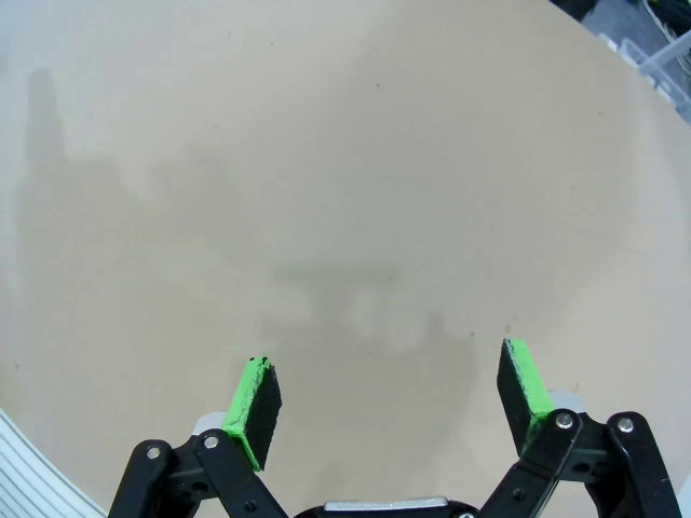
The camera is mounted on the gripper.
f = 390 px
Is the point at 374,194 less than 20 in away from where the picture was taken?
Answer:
Yes.
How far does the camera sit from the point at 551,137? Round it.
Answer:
11 in.
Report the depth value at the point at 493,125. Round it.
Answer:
11 in.
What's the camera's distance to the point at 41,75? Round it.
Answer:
12 in.
